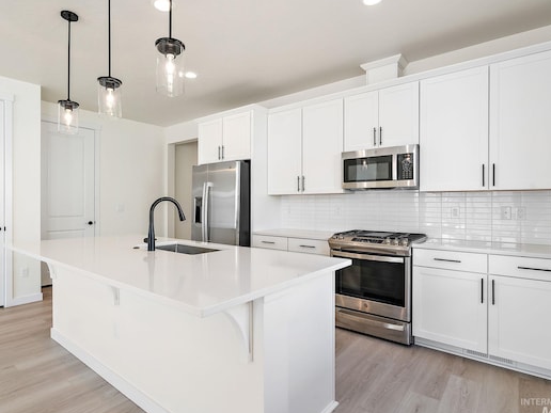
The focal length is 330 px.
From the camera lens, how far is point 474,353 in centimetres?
262

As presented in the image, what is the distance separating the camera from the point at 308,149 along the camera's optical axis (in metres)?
3.78

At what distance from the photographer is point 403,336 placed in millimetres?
2856

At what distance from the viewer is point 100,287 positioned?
2248 millimetres

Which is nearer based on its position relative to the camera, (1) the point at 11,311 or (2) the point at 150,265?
(2) the point at 150,265

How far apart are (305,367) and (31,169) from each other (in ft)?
12.9

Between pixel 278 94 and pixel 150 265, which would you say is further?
pixel 278 94

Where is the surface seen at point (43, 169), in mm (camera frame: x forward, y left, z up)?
(4404, 3193, 513)

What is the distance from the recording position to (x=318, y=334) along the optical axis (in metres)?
1.82

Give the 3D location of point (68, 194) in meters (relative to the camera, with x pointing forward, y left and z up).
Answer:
(4.71, 3.03, 0.17)

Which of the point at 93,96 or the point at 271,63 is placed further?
the point at 93,96

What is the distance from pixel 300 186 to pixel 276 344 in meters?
2.52

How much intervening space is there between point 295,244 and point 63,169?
3.56 m

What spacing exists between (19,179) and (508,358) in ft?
16.5

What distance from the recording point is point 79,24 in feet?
8.32

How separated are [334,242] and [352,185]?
0.62 m

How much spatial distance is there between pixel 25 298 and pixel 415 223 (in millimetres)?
4496

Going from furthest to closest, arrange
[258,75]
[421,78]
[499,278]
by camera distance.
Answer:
[258,75]
[421,78]
[499,278]

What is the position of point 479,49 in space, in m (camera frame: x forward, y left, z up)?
(3.06, -1.80, 1.38)

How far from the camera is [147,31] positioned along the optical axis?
8.80 feet

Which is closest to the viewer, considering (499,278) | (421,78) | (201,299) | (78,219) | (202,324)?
(201,299)

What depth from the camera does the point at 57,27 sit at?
2.57 meters

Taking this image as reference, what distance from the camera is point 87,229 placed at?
4933 mm
